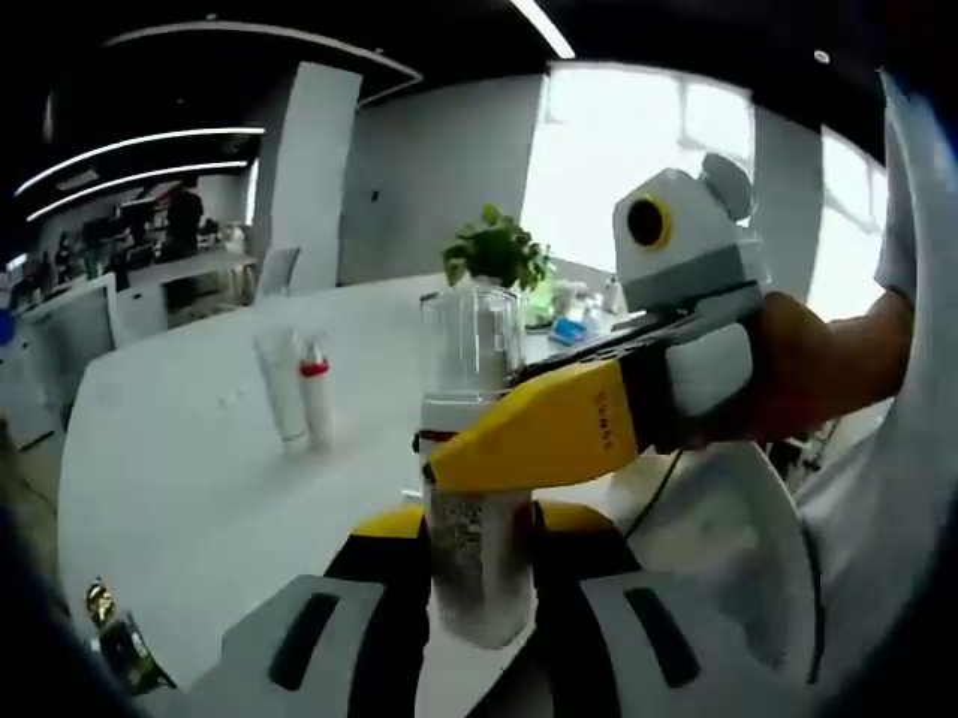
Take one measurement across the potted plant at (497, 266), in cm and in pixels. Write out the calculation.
Actual span: about 31.5 cm
Opposite edges: (459, 231), (524, 291)
Apparent span = sqrt((524 - 459)^2 + (291 - 231)^2) = 88 px
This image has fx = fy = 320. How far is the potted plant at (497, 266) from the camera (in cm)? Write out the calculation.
Depth = focal length * actual span / apparent span = 320 * 31.5 / 88 = 114.5 cm
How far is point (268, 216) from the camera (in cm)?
204.1
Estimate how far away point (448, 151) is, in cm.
248.5
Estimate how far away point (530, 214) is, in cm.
236.0
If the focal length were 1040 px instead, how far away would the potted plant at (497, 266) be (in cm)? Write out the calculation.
Depth = focal length * actual span / apparent span = 1040 * 31.5 / 88 = 372.3 cm
